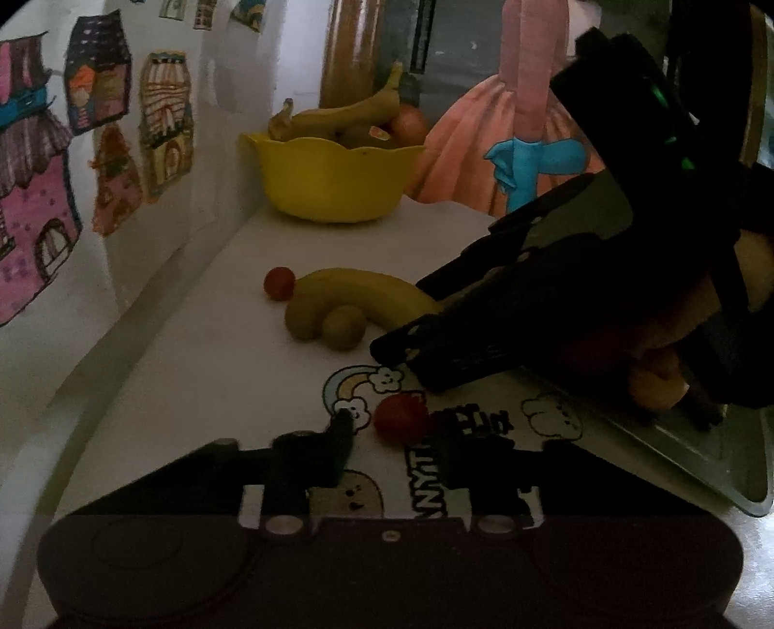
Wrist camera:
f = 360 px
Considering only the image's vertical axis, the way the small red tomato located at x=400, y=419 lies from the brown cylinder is down.
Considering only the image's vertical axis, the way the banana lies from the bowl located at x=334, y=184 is down.
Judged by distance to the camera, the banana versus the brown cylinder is closer.
